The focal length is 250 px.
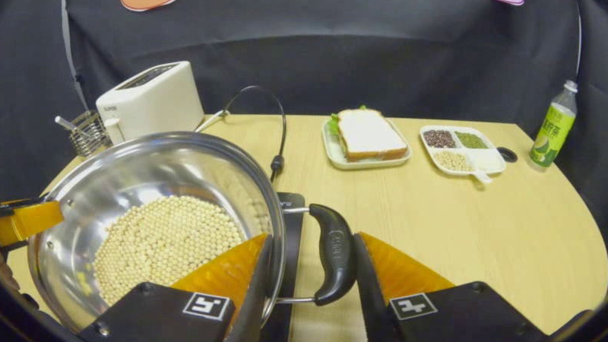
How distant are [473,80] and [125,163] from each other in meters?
0.833

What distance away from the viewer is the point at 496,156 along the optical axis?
1.203 feet

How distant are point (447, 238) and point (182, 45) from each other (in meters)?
0.761

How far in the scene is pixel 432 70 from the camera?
0.552 meters

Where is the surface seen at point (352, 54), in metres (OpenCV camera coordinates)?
(0.124, -0.336, 0.550)

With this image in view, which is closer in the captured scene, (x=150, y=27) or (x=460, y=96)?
(x=150, y=27)

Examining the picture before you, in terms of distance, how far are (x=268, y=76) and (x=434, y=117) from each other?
0.511 m

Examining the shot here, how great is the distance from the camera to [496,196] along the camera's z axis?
1.027ft

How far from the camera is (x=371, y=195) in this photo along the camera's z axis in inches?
13.91

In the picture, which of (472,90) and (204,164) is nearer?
(204,164)

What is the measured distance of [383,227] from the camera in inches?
12.04

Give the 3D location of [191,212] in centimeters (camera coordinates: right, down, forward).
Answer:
(-11.2, 5.0, 22.4)

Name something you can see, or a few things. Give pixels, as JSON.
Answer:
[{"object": "cooktop", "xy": [286, 258]}]

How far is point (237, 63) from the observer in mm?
582

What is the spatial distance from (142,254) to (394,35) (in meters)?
0.697

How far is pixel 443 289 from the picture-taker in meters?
0.076

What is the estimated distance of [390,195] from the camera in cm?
35.0

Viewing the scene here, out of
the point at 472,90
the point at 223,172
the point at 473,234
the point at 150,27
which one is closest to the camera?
the point at 223,172
